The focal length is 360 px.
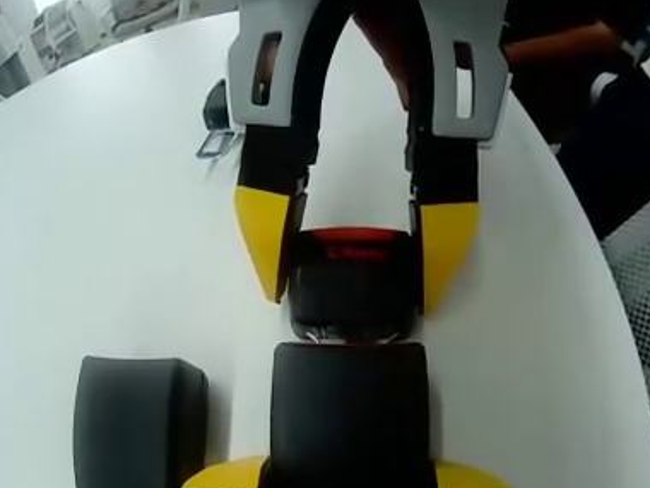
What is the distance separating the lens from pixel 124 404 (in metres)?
0.103

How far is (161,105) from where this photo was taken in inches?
10.72

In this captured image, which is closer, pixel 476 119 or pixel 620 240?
pixel 476 119

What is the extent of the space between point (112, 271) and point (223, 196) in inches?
2.88

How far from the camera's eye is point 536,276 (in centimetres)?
15.6

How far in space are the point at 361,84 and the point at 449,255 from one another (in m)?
0.196

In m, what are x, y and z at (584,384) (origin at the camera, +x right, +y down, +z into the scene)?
(0.113, 0.058, 0.120)

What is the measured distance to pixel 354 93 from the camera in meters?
0.261

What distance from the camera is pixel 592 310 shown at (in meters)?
0.142

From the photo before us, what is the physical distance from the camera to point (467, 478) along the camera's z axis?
0.254ft

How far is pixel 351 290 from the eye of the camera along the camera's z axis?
0.132 metres

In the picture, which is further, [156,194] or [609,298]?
[156,194]

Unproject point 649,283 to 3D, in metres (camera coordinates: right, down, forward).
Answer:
(0.174, 0.014, 0.137)

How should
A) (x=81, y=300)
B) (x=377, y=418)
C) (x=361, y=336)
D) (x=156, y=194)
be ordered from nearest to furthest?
(x=377, y=418) → (x=361, y=336) → (x=81, y=300) → (x=156, y=194)

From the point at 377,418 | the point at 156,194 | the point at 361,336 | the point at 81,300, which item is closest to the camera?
the point at 377,418

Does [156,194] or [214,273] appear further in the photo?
[156,194]

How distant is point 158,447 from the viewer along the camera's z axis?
9.6 cm

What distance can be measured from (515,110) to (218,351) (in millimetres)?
272

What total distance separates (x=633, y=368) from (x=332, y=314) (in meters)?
0.150

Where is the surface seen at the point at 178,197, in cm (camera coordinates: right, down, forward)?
(-8.4, -2.8, 19.7)

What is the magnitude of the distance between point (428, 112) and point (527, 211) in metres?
0.107

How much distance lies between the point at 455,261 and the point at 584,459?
0.101m

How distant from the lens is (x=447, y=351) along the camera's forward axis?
13.5cm
